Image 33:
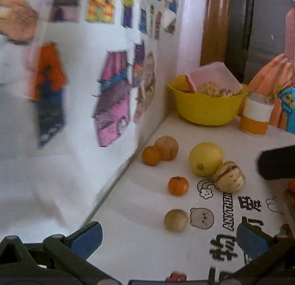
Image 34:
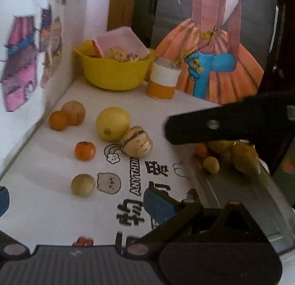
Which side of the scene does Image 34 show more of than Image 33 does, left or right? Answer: right
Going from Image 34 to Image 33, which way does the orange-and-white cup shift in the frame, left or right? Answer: right
